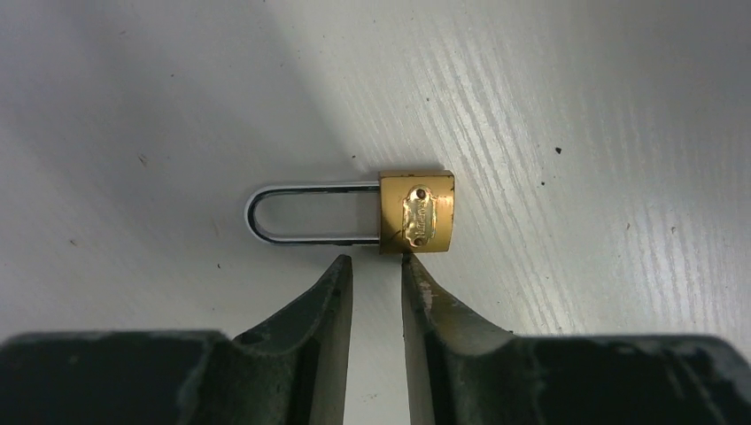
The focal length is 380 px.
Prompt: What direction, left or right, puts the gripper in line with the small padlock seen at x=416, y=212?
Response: right

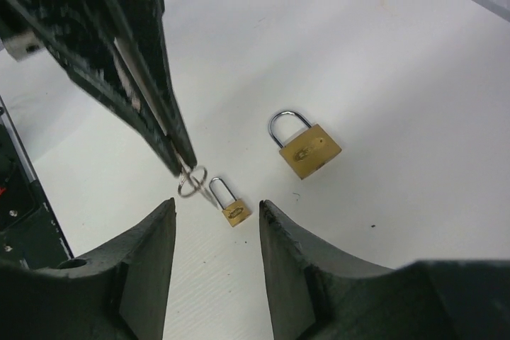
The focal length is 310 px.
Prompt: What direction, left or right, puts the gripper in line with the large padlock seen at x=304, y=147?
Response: right

